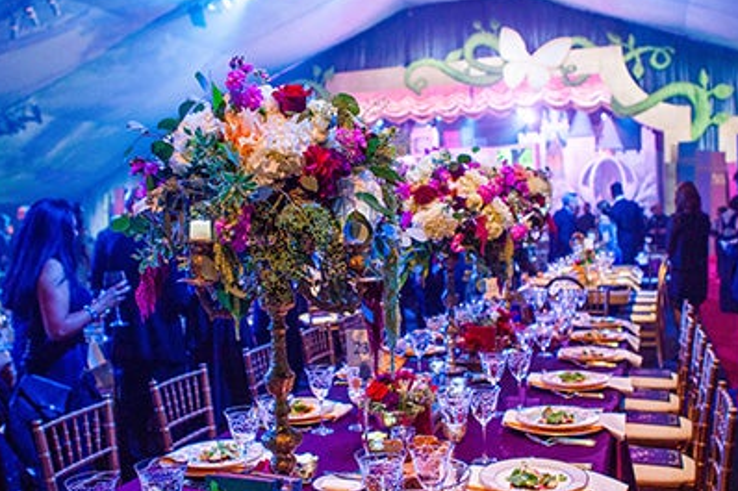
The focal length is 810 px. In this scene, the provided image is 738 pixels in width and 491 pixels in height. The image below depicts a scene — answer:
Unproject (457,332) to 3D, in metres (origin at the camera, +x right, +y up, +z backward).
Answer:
(0.40, -0.39, -3.61)

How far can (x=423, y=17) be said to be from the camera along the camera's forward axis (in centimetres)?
1505

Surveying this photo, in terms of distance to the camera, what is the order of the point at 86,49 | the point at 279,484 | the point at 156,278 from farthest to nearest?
1. the point at 86,49
2. the point at 156,278
3. the point at 279,484

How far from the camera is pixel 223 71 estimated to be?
45.4 ft

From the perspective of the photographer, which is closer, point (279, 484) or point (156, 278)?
point (279, 484)

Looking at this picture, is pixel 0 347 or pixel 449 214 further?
pixel 0 347

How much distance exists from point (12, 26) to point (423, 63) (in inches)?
303

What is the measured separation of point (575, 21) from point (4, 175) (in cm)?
967

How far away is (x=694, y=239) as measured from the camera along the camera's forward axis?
7388 mm

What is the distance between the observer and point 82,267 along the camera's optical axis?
3875 millimetres

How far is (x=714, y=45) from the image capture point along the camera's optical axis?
1316 centimetres

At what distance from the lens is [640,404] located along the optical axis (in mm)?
3884

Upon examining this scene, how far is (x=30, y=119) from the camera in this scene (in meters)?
11.0

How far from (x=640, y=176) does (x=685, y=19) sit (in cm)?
318

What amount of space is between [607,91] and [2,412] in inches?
429

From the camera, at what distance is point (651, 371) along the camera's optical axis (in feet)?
14.0

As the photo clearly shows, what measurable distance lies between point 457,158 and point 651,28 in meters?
11.1

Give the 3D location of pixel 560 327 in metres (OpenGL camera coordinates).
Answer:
(1.00, -0.42, -4.16)

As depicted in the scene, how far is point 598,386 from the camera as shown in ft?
10.3

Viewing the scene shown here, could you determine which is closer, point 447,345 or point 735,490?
point 447,345

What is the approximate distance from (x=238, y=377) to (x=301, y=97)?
3.13 metres

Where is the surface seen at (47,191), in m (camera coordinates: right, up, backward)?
(-5.44, 0.91, -13.76)

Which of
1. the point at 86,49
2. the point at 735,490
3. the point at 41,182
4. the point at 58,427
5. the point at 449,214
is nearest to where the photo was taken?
the point at 58,427
